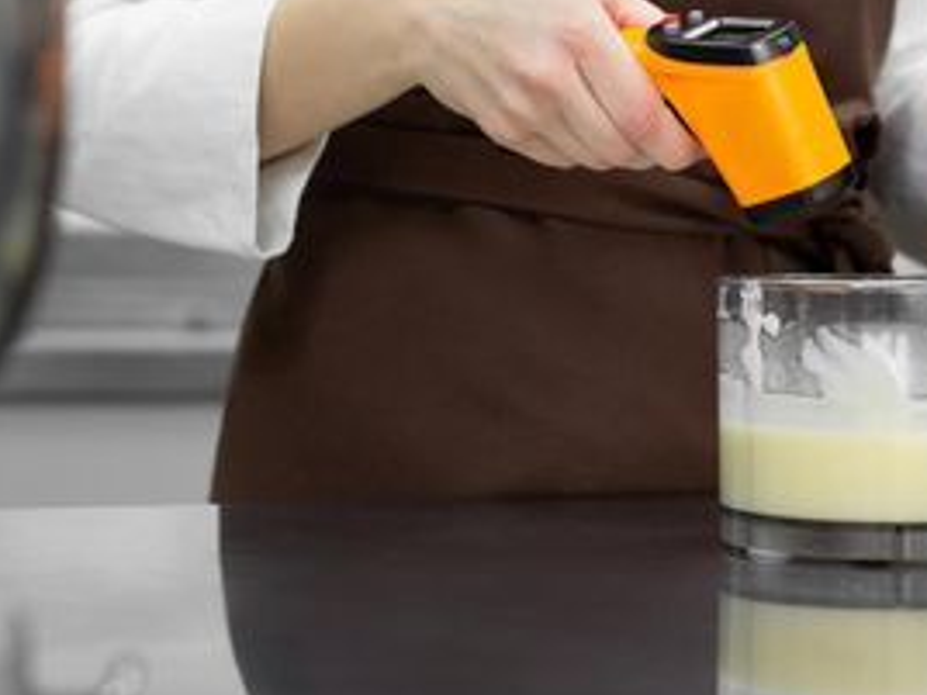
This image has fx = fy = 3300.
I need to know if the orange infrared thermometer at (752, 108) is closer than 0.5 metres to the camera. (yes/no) no
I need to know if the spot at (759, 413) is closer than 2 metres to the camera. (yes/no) yes
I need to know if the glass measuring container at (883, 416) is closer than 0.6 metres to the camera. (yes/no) no
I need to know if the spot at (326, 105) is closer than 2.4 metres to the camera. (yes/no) yes
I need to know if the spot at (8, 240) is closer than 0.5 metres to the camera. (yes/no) no
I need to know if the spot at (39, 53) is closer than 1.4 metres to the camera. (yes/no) yes
